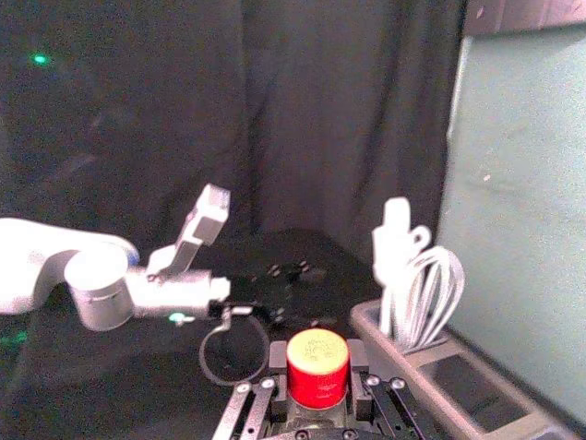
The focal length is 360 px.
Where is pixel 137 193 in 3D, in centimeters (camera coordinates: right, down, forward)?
(-32.9, -5.6, 76.3)

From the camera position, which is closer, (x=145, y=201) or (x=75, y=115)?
(x=75, y=115)

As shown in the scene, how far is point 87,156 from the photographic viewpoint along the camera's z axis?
2.322 feet

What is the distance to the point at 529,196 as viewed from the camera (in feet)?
2.438

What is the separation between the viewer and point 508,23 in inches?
27.40

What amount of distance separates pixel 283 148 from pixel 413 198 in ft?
1.190

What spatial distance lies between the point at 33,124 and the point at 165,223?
304 millimetres

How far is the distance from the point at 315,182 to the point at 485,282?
474 millimetres

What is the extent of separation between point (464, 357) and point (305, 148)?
25.36 inches

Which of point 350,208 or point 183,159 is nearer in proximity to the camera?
point 183,159

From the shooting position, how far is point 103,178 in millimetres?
733

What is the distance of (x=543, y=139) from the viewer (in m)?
0.705

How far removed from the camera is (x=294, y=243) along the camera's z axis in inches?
34.02

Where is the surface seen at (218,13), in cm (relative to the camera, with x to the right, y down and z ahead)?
(-14.0, -38.8, 67.7)

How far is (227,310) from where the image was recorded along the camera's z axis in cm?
42.2

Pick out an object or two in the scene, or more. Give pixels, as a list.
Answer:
- red cap [317, 370]

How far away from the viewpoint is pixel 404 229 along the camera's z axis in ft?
1.044

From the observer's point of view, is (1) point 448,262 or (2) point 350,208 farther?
(2) point 350,208
